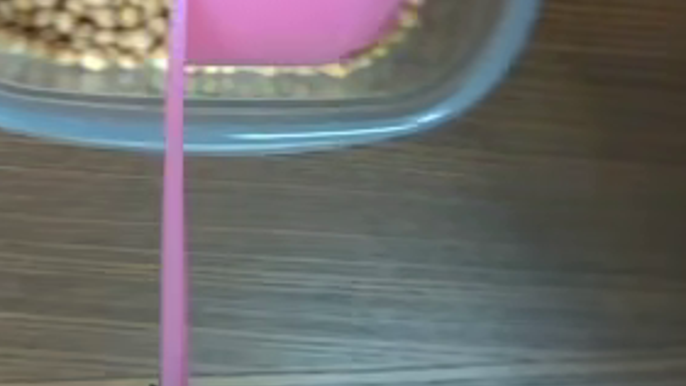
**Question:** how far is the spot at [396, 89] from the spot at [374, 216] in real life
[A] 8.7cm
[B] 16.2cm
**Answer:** A

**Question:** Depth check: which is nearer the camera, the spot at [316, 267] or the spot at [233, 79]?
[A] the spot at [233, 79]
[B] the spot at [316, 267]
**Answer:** A

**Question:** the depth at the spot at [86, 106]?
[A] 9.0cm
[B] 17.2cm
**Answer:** B

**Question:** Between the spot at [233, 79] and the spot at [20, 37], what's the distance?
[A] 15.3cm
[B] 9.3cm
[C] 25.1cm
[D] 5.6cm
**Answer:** D

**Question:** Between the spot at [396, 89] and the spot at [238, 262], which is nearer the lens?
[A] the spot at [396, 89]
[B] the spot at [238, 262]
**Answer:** A

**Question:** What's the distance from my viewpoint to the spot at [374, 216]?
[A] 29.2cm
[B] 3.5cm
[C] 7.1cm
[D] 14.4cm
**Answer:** A

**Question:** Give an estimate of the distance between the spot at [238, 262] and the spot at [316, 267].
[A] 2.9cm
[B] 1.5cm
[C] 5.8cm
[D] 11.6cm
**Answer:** A

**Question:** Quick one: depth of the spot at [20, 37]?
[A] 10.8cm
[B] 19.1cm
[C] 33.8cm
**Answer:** B

